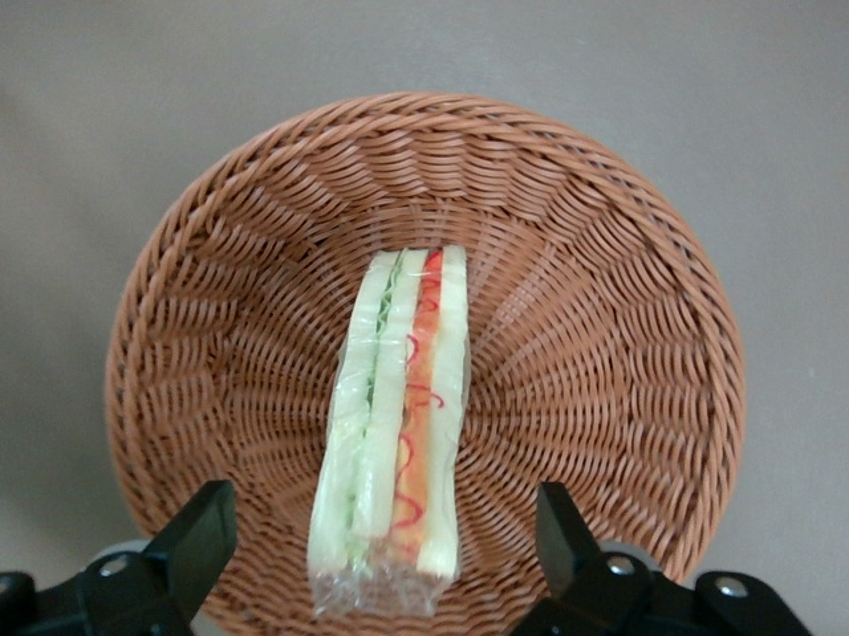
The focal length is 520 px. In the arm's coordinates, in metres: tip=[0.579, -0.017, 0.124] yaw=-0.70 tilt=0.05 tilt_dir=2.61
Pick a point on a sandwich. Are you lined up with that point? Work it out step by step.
Sandwich: at (395, 427)
Where the gripper would land: (393, 472)
Error right in the image ≈ -0.001 m
Error up in the image ≈ 0.011 m
Image right, in the arm's axes = (cos(yaw), sin(yaw)) = (cos(-0.70), sin(-0.70)) = (0.765, -0.644)
Image up, in the arm's axes = (-sin(yaw), cos(yaw)) = (0.644, 0.765)
Move = error right × image right + error up × image up = -0.001 × (0.765, -0.644) + 0.011 × (0.644, 0.765) = (0.006, 0.009) m
New position = tip + move = (0.579, -0.017) + (0.006, 0.009) = (0.585, -0.008) m
Length of the move = √(0.006² + 0.009²) = 0.011 m
Lined up (within 0.02 m)? 0.011 < 0.02, so yes
